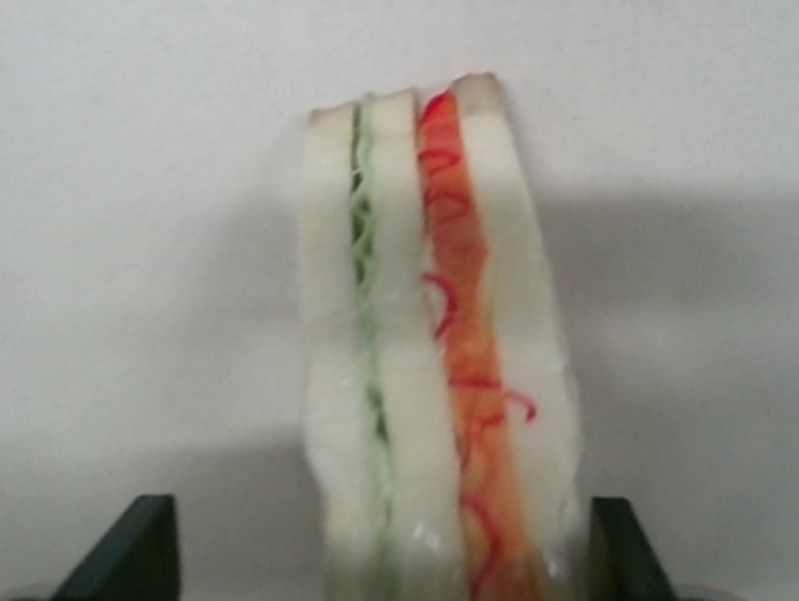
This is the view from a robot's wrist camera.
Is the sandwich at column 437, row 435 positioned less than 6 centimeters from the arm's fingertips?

yes

